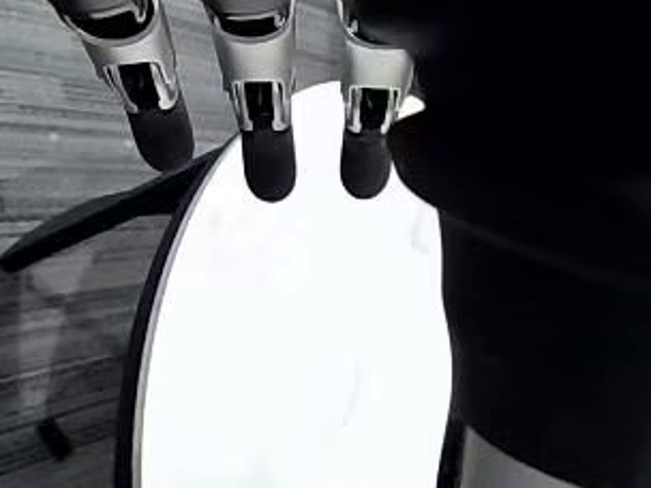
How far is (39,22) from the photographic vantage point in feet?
2.663

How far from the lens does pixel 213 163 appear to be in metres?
0.421

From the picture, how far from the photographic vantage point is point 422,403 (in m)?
0.500

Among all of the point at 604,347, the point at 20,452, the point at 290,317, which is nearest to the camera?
the point at 604,347

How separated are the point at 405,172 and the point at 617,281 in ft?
0.081

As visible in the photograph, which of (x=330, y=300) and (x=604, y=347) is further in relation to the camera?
(x=330, y=300)

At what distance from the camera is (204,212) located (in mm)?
391

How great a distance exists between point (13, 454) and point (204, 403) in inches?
16.91

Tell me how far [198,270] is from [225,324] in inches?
1.36

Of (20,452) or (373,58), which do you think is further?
(20,452)

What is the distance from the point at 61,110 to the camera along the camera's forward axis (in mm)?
803

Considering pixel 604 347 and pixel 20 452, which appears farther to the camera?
pixel 20 452

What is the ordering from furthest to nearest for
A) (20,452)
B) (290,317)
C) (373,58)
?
(20,452) > (290,317) > (373,58)

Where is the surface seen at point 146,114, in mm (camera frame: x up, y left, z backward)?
(33, 45, -173)

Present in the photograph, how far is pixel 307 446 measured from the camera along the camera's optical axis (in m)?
0.403

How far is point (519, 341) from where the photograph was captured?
6.0cm

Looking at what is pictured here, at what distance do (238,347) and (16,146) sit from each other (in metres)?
0.499

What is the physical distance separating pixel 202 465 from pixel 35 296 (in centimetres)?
46.3

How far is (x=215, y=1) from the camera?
0.141 m

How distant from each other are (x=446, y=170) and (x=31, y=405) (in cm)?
73.8

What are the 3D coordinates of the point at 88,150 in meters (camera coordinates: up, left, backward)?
(0.109, 0.279, -0.816)

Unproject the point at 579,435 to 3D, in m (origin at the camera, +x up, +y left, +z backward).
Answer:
(-0.018, -0.024, -0.059)

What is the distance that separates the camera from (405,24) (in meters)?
0.062
